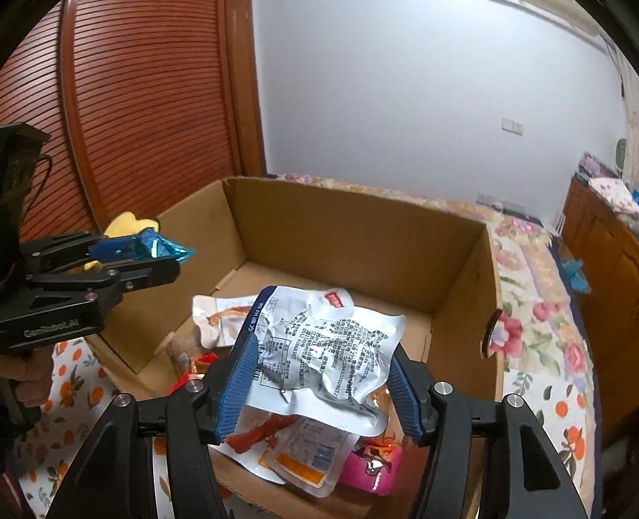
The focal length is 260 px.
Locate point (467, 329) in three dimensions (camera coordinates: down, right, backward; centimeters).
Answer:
(4.7, 10.2, -15.3)

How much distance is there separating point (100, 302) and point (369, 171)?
6.559ft

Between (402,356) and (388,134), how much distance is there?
1881mm

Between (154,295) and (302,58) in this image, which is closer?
(154,295)

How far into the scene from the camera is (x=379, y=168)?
184.5 cm

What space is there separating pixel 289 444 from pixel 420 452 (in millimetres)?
87

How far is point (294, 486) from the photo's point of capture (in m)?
0.13

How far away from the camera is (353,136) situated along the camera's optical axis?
5.809 ft

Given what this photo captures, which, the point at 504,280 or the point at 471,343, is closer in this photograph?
the point at 471,343

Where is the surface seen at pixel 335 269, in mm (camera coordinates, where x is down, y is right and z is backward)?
(12, 18, -297)

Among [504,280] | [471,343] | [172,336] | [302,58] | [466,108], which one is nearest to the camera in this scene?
[471,343]

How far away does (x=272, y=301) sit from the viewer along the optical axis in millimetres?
125

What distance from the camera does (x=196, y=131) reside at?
847 millimetres

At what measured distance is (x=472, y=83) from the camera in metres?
1.18

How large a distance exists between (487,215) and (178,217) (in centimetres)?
121.6

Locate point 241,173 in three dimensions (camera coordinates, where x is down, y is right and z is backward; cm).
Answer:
(-41.8, -37.3, -115.8)

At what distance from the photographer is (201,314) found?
0.23 meters

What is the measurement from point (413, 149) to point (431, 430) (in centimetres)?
191.0

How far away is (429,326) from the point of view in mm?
254

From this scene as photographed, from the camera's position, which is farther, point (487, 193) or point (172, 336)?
point (487, 193)

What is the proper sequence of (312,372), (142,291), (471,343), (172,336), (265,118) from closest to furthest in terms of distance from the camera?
(312,372)
(471,343)
(142,291)
(172,336)
(265,118)

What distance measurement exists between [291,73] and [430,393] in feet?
7.03

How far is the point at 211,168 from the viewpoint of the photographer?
983 millimetres
